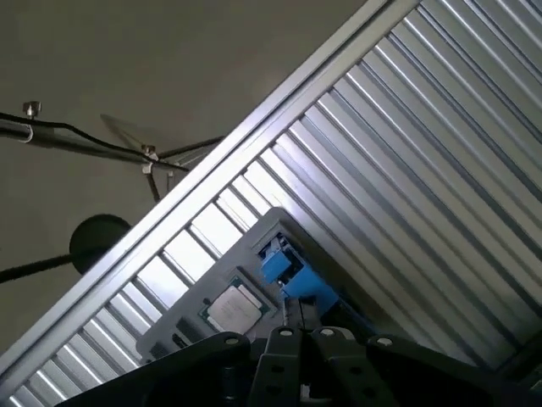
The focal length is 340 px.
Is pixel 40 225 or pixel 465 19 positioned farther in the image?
pixel 40 225

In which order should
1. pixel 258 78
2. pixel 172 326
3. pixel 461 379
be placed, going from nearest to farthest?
pixel 461 379 < pixel 172 326 < pixel 258 78

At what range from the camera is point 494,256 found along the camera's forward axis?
0.333 meters

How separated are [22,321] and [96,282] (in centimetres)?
110.1

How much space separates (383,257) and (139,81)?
1.073 m

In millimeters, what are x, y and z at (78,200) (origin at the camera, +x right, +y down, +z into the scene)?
(-652, -26, 1128)

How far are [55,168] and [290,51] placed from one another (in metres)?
0.889

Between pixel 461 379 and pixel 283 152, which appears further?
pixel 283 152

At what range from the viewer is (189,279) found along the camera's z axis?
1.115ft

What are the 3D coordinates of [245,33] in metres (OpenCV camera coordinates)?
(-0.086, -0.586, 1.118)

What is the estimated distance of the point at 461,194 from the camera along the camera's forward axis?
334 millimetres

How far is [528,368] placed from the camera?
1.072ft

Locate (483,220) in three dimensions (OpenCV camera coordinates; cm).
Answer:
(21.3, 1.3, 33.3)

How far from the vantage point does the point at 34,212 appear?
3.707 feet

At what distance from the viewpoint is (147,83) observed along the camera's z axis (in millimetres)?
1121

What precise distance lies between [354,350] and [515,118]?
1.120 ft

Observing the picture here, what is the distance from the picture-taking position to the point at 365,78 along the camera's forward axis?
1.104 feet

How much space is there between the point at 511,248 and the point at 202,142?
3.114 feet

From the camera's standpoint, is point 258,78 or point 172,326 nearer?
point 172,326

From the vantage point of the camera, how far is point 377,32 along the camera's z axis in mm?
335

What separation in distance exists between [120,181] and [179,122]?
0.928ft

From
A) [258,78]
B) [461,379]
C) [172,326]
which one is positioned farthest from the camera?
[258,78]

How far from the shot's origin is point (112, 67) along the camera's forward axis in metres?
1.124
